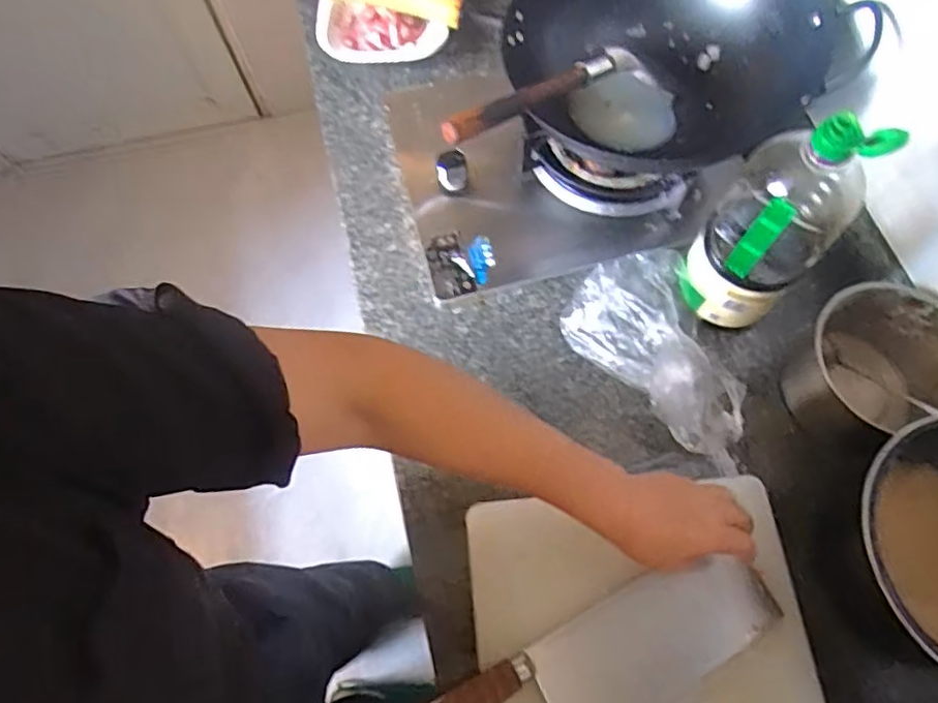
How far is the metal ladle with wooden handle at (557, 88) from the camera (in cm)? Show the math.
Edge pixels: (440, 124), (674, 130)
Actual size ~ 25.6 cm
Size in pixels = sqrt((674 - 440)**2 + (130 - 124)**2) = 234 px
Focal length ~ 620 px
Depth = focal length * actual size / size in pixels = 620 * 25.6 / 234 = 67.8 cm
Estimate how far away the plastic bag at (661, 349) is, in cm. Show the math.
Edge pixels: (560, 316), (737, 472)
Actual size ~ 24.8 cm
Size in pixels = sqrt((737 - 560)**2 + (472 - 316)**2) = 236 px
Depth = focal length * actual size / size in pixels = 620 * 24.8 / 236 = 65.2 cm
